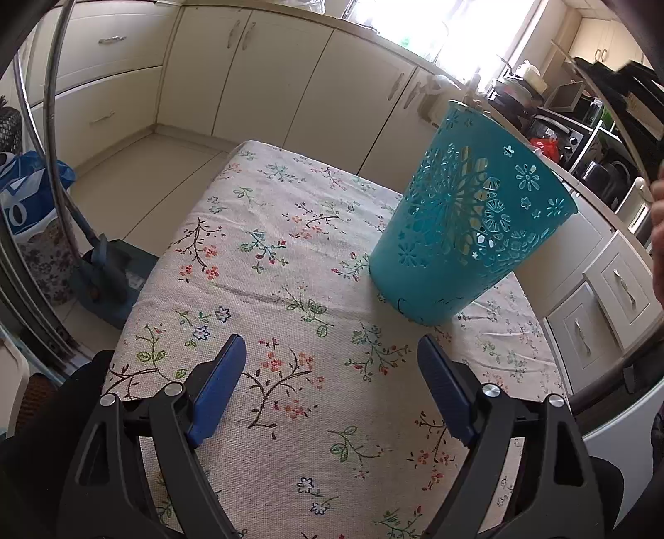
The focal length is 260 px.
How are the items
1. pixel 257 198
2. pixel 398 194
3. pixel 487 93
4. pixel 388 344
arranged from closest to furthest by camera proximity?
pixel 388 344 → pixel 257 198 → pixel 398 194 → pixel 487 93

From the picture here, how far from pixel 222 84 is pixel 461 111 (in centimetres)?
119.1

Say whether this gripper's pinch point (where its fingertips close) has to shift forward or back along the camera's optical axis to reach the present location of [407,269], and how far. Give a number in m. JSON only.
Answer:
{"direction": "forward", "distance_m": 0.059}

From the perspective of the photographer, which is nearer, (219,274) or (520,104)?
(219,274)

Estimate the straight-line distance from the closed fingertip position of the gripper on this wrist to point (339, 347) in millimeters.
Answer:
35

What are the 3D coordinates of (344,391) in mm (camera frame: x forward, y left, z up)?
(140, -9, -73)

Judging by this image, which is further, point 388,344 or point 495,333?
point 495,333

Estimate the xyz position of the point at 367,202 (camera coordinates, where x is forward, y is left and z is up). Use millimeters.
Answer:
(321, -49, 87)

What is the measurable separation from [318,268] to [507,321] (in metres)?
0.274

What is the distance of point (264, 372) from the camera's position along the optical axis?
0.129 metres

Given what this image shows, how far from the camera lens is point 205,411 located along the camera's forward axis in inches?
2.61

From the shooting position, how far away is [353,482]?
0.331 ft

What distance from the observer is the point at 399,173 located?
1.116m

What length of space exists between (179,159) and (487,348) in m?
1.265

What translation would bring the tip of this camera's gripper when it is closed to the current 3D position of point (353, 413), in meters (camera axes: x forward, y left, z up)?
(0.002, -0.014, -0.049)

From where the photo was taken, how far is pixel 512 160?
108mm

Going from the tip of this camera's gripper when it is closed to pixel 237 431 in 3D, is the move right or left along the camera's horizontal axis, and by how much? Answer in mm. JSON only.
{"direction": "left", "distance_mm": 44}

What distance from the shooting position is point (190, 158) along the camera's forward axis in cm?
98.3

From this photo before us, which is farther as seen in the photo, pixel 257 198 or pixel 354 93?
pixel 354 93

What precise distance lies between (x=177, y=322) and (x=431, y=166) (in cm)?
19.0

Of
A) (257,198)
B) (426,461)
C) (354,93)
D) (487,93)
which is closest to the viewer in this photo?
(426,461)

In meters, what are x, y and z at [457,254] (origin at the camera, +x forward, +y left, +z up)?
(0.157, -0.086, 0.010)

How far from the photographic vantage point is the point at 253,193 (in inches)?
9.10

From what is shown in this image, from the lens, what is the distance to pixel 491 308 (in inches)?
11.12

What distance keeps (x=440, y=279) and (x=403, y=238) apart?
0.042 metres

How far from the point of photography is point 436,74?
30.14 inches

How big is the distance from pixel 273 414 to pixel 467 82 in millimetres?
1780
